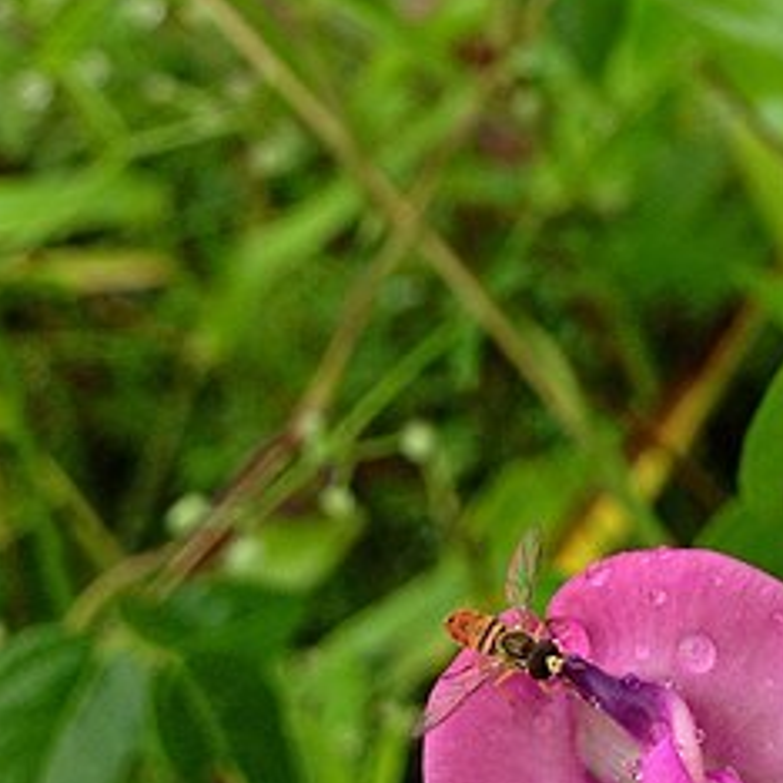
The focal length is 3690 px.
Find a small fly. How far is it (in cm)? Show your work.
Pixel: (496, 644)
Opposite edges: (423, 734), (537, 533)
Apparent size = sqrt((537 - 423)^2 + (734 - 533)^2) = 231 px
Actual size ≈ 1.1 cm
Distance from the camera = focal length * actual size / apparent size = 3690 * 1.1 / 231 = 17.6 cm
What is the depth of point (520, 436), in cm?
39.0
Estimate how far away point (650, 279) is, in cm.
37.3
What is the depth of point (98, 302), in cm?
44.7
